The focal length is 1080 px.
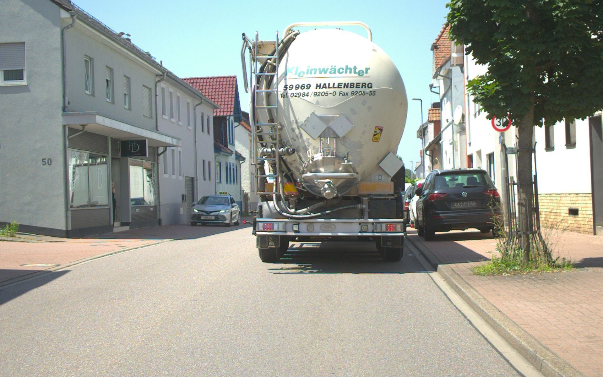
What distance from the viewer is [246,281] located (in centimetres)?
1518

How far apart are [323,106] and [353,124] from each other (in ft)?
1.71

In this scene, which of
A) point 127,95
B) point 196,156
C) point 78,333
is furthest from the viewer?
point 196,156

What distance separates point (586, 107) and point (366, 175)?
354 cm

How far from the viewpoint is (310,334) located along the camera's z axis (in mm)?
10207

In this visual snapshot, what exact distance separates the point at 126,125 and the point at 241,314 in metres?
23.6

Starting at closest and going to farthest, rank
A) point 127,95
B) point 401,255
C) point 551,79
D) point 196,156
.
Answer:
point 551,79
point 401,255
point 127,95
point 196,156

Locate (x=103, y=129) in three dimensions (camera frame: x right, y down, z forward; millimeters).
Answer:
(-6347, -1775, 34798)

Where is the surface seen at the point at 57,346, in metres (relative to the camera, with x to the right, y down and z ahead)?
(-2.23, 1.47, 9.87)

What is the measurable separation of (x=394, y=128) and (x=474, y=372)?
8.53 metres

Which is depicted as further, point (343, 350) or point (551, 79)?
point (551, 79)

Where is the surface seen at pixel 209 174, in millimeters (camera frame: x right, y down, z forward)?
(-5007, -570, 59445)

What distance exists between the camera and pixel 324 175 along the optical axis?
1570 centimetres

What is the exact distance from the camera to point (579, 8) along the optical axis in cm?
1358

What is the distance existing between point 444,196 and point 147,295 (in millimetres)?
11651

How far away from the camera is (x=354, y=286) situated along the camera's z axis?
14.5 m

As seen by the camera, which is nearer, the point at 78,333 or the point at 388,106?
the point at 78,333

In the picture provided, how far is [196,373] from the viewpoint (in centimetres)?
819

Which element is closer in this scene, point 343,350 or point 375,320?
point 343,350

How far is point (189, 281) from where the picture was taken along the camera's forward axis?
15.6 m

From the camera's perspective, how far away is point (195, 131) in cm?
5526

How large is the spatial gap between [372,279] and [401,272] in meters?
0.82

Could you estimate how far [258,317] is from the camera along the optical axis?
11.4 meters
